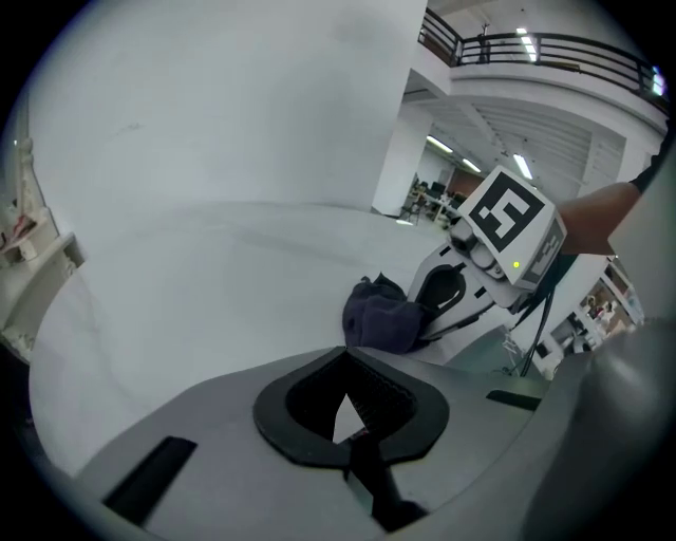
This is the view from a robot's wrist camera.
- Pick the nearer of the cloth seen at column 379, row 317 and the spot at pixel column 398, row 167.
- the cloth seen at column 379, row 317
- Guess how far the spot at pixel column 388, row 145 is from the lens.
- 44.8 cm
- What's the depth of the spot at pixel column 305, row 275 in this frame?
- 24.7 cm
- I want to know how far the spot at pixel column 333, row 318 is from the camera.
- 19.9 cm
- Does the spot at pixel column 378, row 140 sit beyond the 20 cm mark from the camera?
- yes
